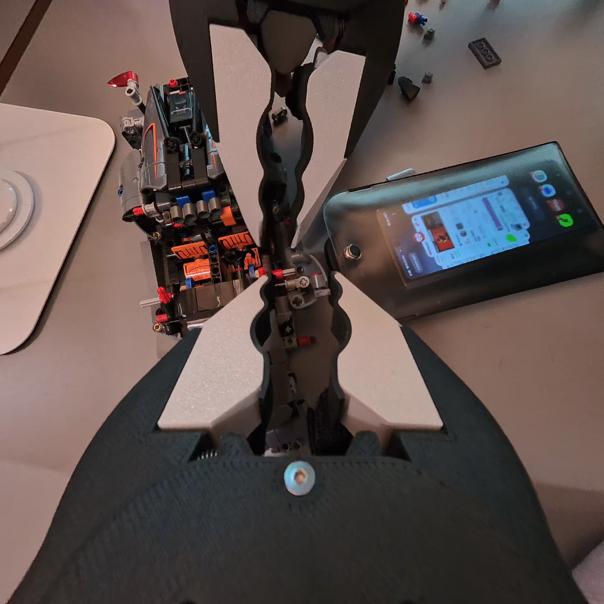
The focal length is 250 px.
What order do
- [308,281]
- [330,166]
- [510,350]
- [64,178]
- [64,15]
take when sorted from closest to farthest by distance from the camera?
[330,166]
[308,281]
[510,350]
[64,178]
[64,15]

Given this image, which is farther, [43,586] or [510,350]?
[510,350]

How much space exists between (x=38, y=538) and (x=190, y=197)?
0.25 m

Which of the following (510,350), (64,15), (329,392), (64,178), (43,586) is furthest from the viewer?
(64,15)

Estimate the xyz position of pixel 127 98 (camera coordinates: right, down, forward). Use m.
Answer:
(-0.172, -0.201, 0.250)

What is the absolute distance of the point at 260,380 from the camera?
0.07 meters

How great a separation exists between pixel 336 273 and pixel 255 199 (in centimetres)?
6.2

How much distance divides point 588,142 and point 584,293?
0.14 m

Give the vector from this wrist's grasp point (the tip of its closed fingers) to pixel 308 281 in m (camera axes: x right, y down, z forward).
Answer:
(0.004, 0.002, 0.008)

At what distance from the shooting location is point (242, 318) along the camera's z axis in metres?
0.10

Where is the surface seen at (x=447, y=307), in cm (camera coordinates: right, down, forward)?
(10.5, 0.4, 18.3)

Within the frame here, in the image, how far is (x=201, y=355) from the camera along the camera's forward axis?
3.21 inches

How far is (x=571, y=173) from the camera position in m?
0.20

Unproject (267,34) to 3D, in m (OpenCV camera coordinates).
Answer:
(-0.016, -0.120, 0.113)

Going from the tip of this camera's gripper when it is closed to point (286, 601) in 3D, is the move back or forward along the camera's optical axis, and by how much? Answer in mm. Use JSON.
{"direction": "back", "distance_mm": 115}

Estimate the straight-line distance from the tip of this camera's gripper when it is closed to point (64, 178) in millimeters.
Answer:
248

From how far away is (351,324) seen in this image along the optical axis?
0.309ft

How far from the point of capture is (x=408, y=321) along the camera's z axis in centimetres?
19.3

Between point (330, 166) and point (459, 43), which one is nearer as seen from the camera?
point (330, 166)

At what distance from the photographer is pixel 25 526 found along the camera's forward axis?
174 mm

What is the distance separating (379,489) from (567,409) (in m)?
0.22

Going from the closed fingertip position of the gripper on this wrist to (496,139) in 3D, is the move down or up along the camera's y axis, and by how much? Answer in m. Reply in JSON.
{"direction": "up", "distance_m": 0.127}

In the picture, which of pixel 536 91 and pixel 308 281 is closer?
pixel 308 281

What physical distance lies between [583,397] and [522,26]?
1.128 feet

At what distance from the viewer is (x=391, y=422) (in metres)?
0.06

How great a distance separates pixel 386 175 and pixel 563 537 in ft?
0.92

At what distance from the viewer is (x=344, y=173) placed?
222 millimetres
